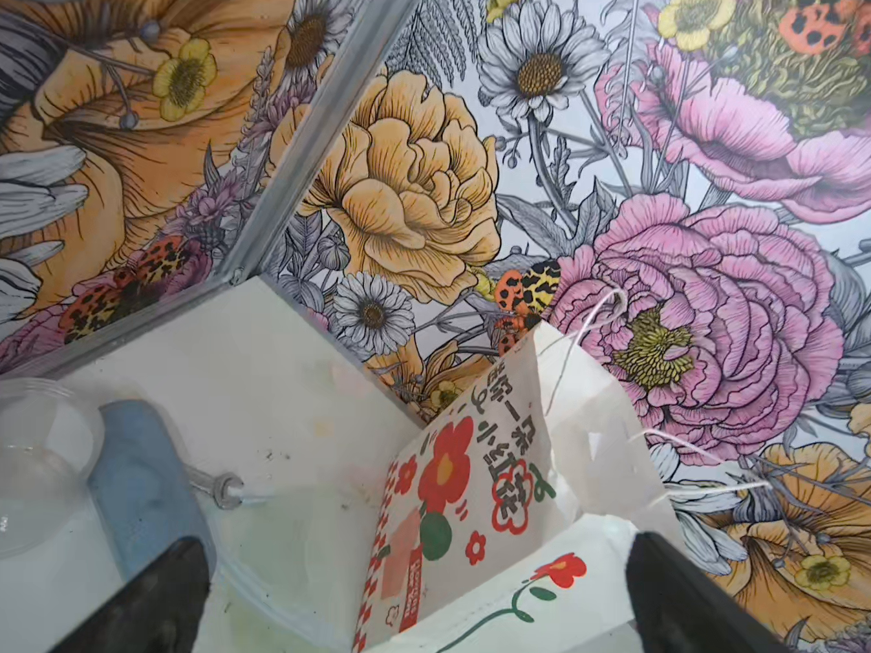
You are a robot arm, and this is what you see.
1. Can you tell how far the bag located at (522, 605) is from the camera? Roughly is fine.
Somewhere near 34cm.
2. From the gripper's perspective, how far above or below its aim is the bag located at (522, 605)? Roughly is fine.
Just 26cm down.
3. How big is the sideways gap from the hand to the bag located at (522, 605), and which way? Roughly is fine.
8cm to the right, more or less.
